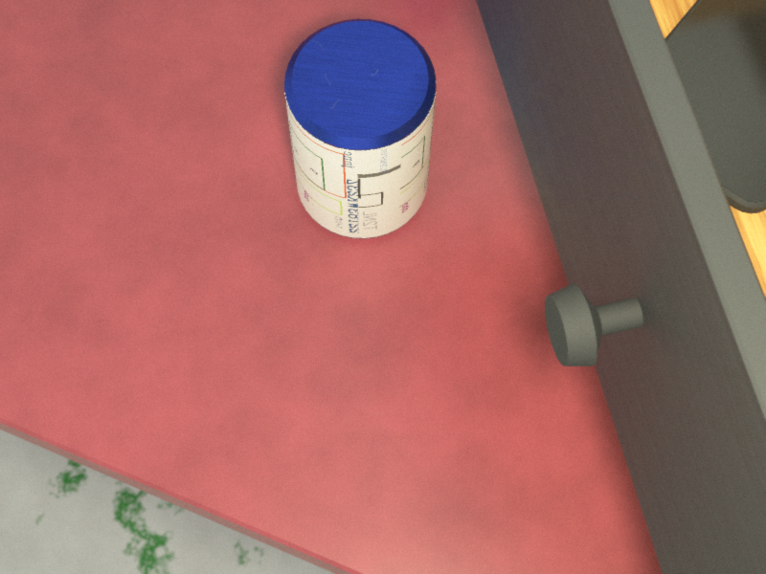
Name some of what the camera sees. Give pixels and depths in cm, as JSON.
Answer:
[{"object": "can", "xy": [361, 125], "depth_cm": 56.2}]

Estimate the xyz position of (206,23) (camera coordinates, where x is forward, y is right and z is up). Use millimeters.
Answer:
(714, -106, 159)

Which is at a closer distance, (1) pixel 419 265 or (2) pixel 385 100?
(2) pixel 385 100

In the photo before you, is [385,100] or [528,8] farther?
[385,100]

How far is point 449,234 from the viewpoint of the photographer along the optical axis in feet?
2.173

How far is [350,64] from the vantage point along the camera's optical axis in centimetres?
57.5

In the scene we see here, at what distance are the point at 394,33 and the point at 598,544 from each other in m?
0.275

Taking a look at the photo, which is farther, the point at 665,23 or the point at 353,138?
the point at 353,138

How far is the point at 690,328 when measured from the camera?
1.128 ft

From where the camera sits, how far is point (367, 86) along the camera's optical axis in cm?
57.0

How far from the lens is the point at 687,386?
35.8 cm

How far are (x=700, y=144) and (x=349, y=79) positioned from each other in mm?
268

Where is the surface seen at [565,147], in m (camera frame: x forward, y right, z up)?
(0.433, 0.067, 0.051)

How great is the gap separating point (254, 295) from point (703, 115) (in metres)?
0.267

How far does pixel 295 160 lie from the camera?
0.622m

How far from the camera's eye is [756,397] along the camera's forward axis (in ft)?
1.005

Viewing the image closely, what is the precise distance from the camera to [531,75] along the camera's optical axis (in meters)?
0.457

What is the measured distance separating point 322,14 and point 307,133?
6.90 inches
